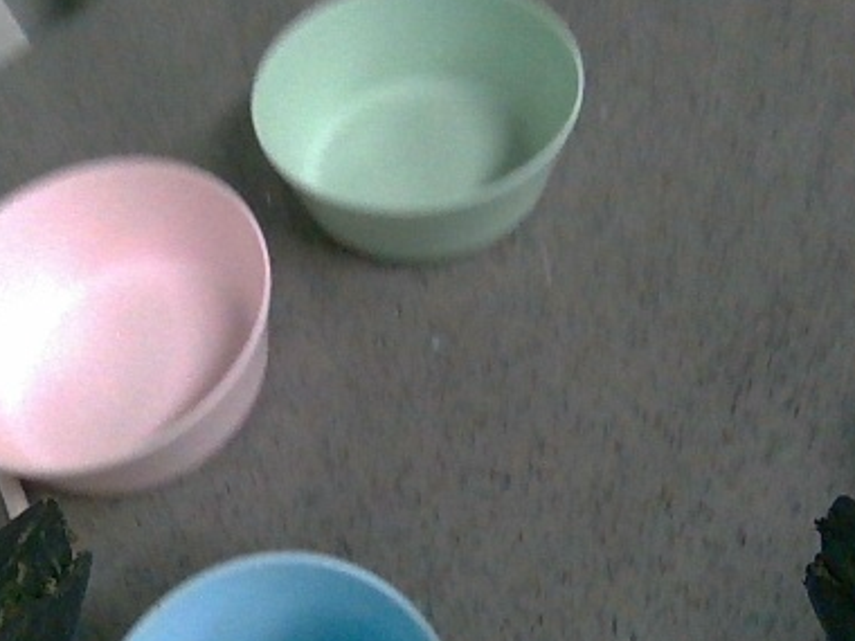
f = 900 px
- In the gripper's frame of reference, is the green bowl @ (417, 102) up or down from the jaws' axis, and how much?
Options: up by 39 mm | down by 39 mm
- down by 39 mm
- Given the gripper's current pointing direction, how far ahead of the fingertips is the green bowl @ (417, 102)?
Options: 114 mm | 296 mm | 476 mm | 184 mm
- 296 mm
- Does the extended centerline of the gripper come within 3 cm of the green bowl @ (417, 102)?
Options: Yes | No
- No
